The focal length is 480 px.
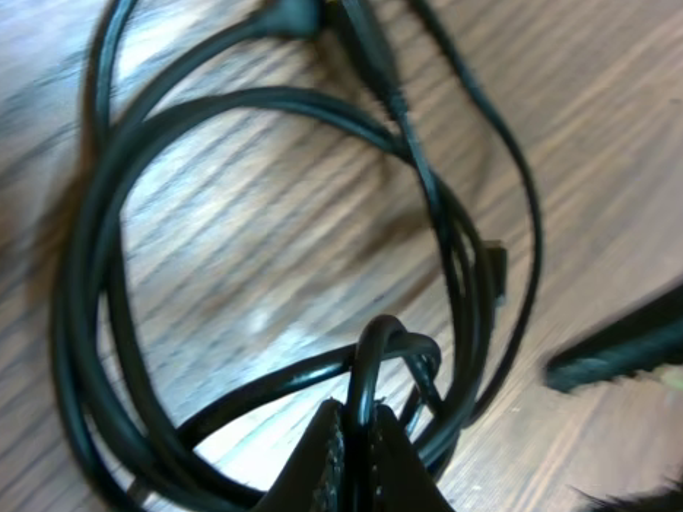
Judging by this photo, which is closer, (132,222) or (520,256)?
(132,222)

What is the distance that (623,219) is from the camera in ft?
0.849

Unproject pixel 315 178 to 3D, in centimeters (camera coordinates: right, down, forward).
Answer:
(-0.8, -2.4, 15.1)

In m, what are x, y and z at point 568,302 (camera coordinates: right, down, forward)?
(0.119, 0.025, 0.244)

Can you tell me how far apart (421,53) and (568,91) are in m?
0.089

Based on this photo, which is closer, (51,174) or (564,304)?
(51,174)

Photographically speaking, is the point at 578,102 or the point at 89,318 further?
the point at 578,102

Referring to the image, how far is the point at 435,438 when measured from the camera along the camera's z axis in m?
0.134

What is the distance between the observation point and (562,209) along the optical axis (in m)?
0.225

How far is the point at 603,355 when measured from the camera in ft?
0.328

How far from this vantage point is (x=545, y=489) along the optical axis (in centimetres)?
26.7

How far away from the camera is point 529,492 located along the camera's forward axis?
258 mm

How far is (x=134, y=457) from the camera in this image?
0.120 m

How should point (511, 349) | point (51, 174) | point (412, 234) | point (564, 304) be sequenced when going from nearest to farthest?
1. point (51, 174)
2. point (412, 234)
3. point (511, 349)
4. point (564, 304)

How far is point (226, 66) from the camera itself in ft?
0.427

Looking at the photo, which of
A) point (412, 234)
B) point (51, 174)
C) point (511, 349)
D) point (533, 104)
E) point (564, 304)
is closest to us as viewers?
point (51, 174)

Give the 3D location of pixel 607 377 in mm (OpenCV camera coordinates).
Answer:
(63, 28, 108)

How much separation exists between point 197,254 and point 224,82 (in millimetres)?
48

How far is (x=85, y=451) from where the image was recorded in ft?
0.409

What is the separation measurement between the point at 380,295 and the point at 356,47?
0.275 ft

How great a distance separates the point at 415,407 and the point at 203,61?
14.3cm

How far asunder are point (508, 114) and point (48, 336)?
17.7cm

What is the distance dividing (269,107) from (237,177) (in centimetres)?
2.2
